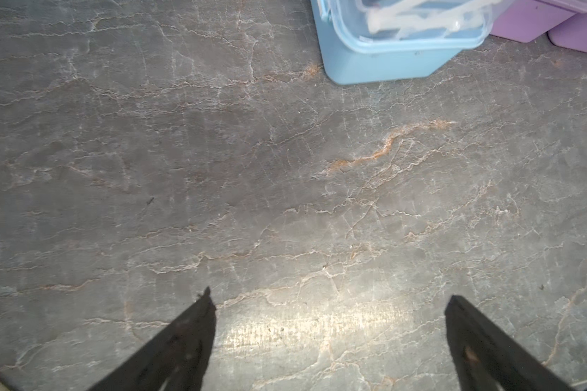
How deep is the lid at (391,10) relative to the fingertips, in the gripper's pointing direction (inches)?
Still 5.1 in.
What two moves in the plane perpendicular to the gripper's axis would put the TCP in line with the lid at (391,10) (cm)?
Shift 4.6 cm right and 11.0 cm up.
